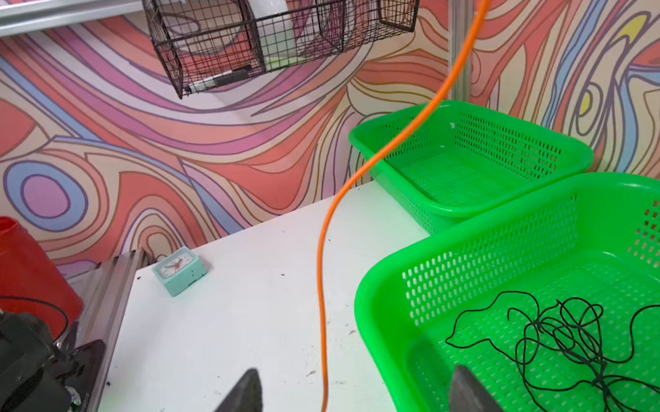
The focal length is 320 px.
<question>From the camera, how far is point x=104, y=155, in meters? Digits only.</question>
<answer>0.56</answer>
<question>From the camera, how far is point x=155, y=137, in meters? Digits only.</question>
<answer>0.57</answer>
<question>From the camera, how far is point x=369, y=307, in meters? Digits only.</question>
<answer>0.29</answer>
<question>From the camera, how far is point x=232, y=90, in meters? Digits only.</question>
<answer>0.58</answer>
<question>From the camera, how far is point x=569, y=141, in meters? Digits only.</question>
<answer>0.44</answer>
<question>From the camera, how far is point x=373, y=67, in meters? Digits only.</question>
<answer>0.64</answer>
